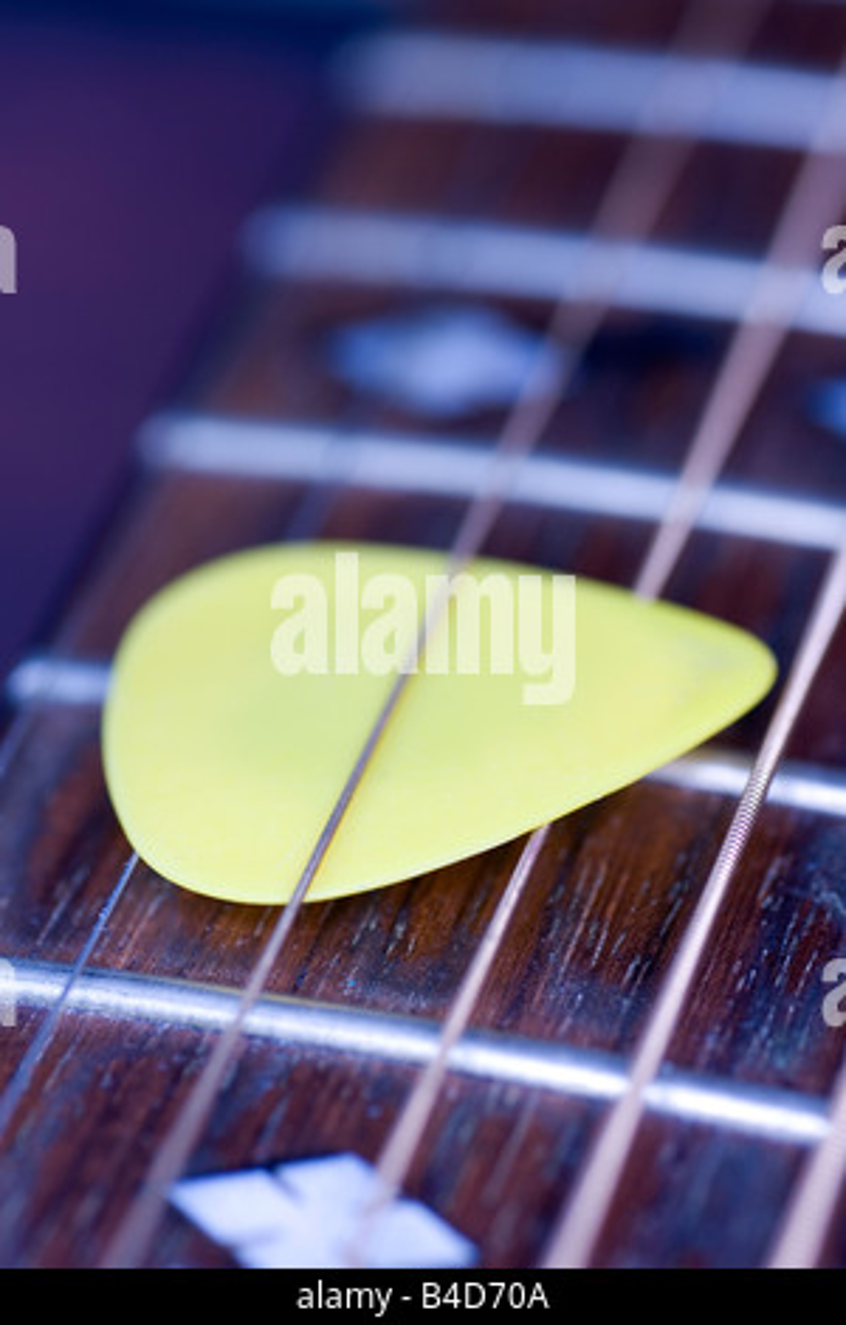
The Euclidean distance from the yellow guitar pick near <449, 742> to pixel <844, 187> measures 52 millimetres.
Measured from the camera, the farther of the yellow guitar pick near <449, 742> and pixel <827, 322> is pixel <827, 322>.
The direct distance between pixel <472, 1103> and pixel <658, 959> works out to 10 millimetres.
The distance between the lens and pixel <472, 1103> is 111 millimetres.
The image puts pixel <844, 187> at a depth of 157 millimetres.
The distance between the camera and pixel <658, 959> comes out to 115 millimetres.
